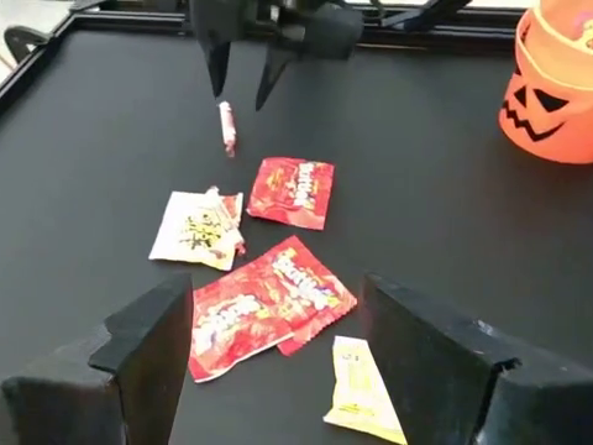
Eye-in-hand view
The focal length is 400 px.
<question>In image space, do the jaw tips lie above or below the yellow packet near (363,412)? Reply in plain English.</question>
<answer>The jaw tips appear above the yellow packet near (363,412) in the shot.</answer>
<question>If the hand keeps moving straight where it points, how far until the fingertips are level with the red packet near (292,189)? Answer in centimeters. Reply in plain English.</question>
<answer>For the fingertips to be even with the red packet near (292,189), the arm must advance 28.1 centimeters.</answer>
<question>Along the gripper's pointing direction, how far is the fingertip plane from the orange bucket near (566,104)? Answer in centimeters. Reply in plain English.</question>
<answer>Ignoring sideways offset, the orange bucket near (566,104) is ahead of the fingertips along the approach axis by 25.6 centimeters.</answer>
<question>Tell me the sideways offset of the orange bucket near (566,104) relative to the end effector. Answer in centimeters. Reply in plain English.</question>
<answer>The side offset from the fingertips to the orange bucket near (566,104) works out to 26.7 centimeters to the right.</answer>
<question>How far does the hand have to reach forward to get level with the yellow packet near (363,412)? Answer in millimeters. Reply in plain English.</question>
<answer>The fingertips would draw level with the yellow packet near (363,412) after a forward move of 109 millimeters.</answer>
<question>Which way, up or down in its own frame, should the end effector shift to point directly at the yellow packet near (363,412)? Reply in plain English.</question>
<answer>To aim directly at the yellow packet near (363,412), the end effector must shift, in its own frame, down.</answer>
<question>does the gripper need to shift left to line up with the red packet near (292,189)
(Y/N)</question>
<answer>N.</answer>
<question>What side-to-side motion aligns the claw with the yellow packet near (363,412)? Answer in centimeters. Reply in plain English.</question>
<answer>I need to move sideways to line up with the yellow packet near (363,412), and the move is 7.2 centimeters to the right.</answer>
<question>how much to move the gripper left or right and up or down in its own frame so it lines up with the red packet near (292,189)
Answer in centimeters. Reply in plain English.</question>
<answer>The alignment correction needed for the red packet near (292,189) in the tool frame is 4.0 centimeters to the right and 4.4 centimeters down.</answer>
